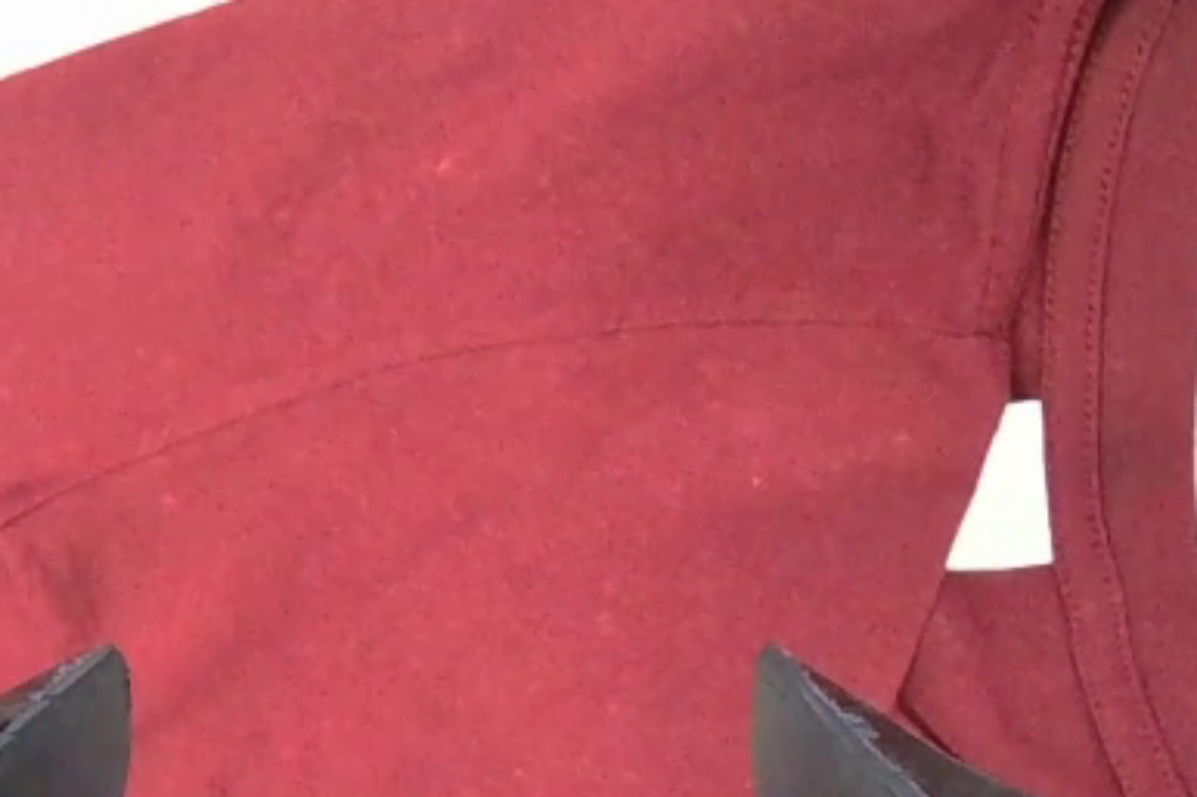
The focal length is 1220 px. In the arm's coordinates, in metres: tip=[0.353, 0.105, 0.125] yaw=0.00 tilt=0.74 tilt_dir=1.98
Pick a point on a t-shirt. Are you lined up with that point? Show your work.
T-shirt: at (485, 330)
Where the gripper would land if lowered vertically: (646, 514)
Offset right in the picture: about -0.035 m
Offset up in the picture: about 0.037 m
Picture right, in the arm's axes = (cos(yaw), sin(yaw)) = (cos(0.00), sin(0.00)) = (1.000, 0.000)
Picture up, in the arm's axes = (-sin(yaw), cos(yaw)) = (0.000, 1.000)
Move = offset right * picture right + offset up * picture up = -0.035 * (1.000, 0.000) + 0.037 * (0.000, 1.000) = (-0.035, 0.037) m
Goal = tip + move = (0.353, 0.105) + (-0.035, 0.037) = (0.318, 0.142) m
Distance to move = sqrt((-0.035)^2 + 0.037^2) = 0.051 m
Lined up (within 0.02 m)? 0.051 >= 0.02, so no
